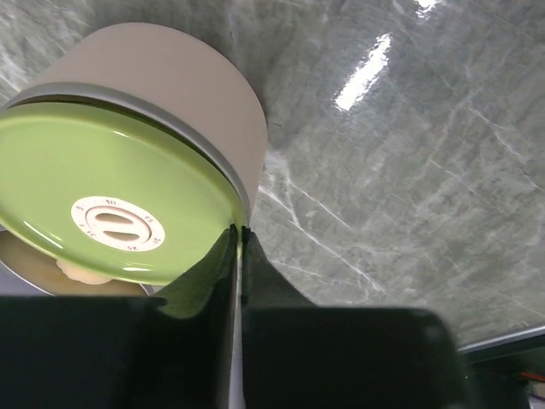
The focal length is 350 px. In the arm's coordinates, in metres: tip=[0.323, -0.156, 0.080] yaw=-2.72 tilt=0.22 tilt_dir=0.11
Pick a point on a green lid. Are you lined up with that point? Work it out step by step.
Green lid: at (95, 184)
Going straight down, the gripper lands at: (256, 193)
Error right in the picture: about -0.055 m
Error up in the picture: about 0.026 m
Picture right, in the arm's axes = (cos(yaw), sin(yaw)) = (cos(-2.72), sin(-2.72)) = (-0.912, -0.409)
Picture up, in the arm's axes = (-sin(yaw), cos(yaw)) = (0.409, -0.912)
Move = error right * picture right + error up * picture up = -0.055 * (-0.912, -0.409) + 0.026 * (0.409, -0.912) = (0.061, -0.001) m
New position = tip + move = (0.323, -0.156) + (0.061, -0.001) = (0.384, -0.157) m
Length of the move = sqrt(0.061^2 + (-0.001)^2) = 0.061 m
Lined up (within 0.02 m)? 0.061 >= 0.02, so no
